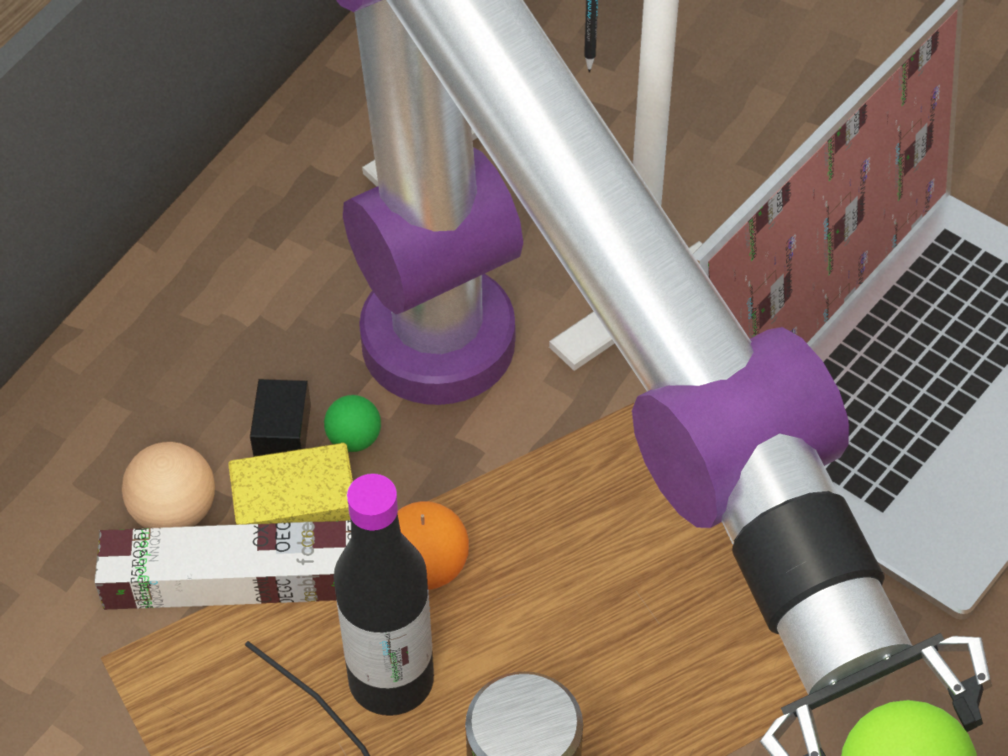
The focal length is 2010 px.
If you measured straight from the bottle at <383, 604> to the laptop at <894, 315> with a ruler, what would you get? Measure in m.
roughly 0.53 m

The ball at <168, 486> and the spot at <656, 467>: distance? Measure in m.
roughly 0.37 m

Please verify whether the lens is less than 2.2 m from the bottle at <383, 604>. Yes or no?
yes

How far is the spot at <475, 144> from me, looking through this camera? Measure in m.
roughly 1.71 m

